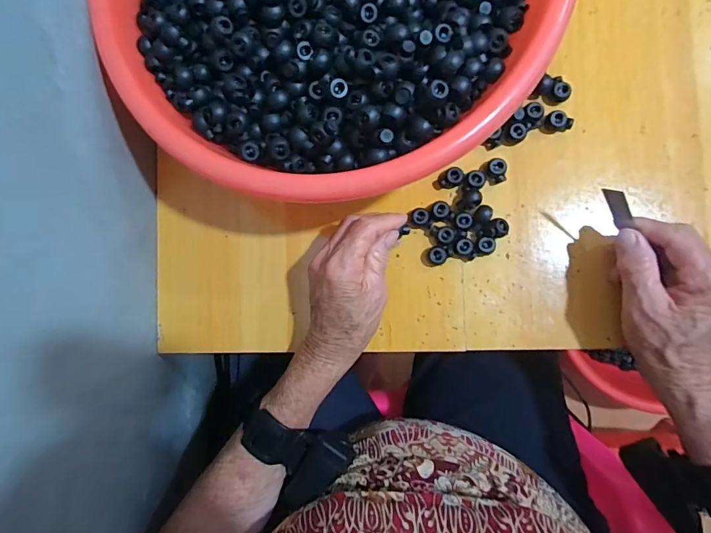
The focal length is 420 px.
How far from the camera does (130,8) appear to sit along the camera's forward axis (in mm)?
327

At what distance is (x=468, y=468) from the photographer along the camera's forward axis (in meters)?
0.372

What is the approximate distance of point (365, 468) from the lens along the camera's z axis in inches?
14.88

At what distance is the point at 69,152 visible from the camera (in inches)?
11.11

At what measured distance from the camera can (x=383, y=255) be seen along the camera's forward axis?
352mm

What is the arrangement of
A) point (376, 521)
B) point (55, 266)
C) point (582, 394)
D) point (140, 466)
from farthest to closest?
1. point (582, 394)
2. point (140, 466)
3. point (376, 521)
4. point (55, 266)

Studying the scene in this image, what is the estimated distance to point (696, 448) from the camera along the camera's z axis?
1.073 feet

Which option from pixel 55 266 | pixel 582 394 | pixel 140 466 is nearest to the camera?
pixel 55 266

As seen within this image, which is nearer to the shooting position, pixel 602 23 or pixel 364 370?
pixel 602 23

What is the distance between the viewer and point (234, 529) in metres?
0.336

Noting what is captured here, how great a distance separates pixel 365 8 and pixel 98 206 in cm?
26.6

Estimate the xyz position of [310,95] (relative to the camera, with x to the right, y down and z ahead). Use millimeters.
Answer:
(-35, -131, 317)

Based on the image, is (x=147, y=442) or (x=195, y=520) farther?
(x=147, y=442)

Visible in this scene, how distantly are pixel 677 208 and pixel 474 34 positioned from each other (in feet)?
0.775

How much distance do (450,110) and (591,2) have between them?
0.683 ft

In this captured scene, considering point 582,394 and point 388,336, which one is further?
point 582,394

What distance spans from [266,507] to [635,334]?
0.331m

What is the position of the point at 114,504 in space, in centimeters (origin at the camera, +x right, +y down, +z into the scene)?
(-20.1, 19.7, 33.0)

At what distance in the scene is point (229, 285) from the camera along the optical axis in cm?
40.0

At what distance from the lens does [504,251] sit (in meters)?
0.390

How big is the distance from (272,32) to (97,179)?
17.7 centimetres

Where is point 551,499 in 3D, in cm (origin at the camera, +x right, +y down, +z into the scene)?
(17.7, 21.3, 39.5)

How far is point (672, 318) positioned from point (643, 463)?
0.141 metres
